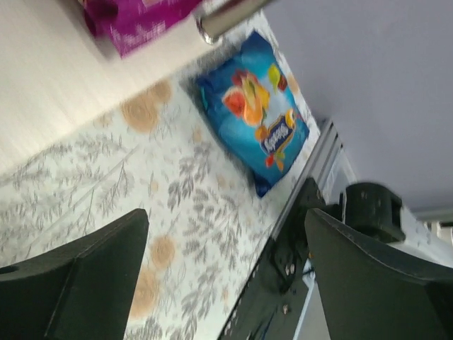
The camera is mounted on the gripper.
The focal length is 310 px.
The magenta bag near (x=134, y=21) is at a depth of 0.196 meters.
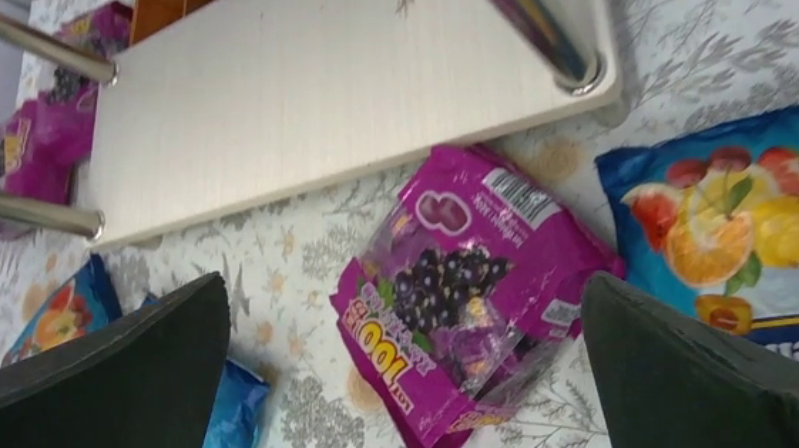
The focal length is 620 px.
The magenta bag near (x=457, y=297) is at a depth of 0.349 meters.
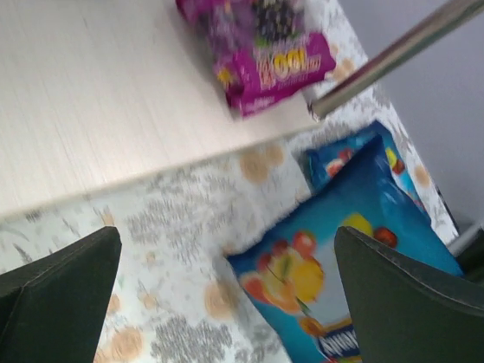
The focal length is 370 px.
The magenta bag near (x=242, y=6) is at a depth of 0.372 meters.
